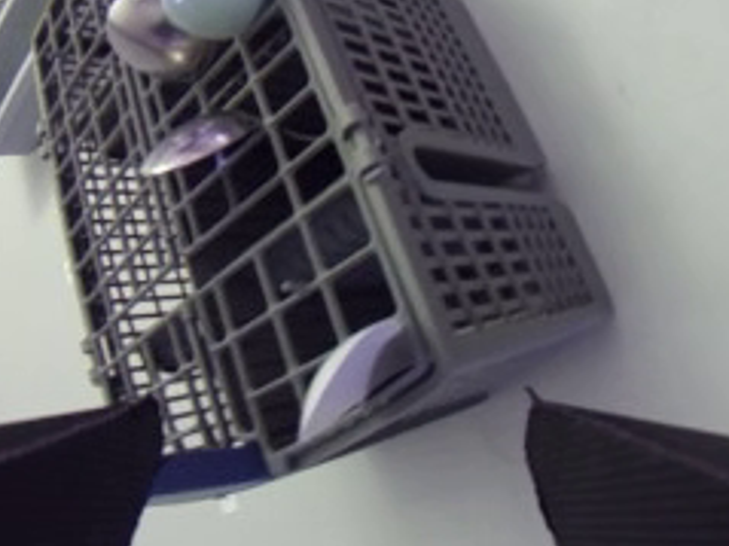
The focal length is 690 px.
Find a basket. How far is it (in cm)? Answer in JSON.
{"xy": [376, 215], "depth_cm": 15.7}
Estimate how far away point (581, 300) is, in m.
0.22
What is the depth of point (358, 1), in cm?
20.8
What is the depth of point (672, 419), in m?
0.22
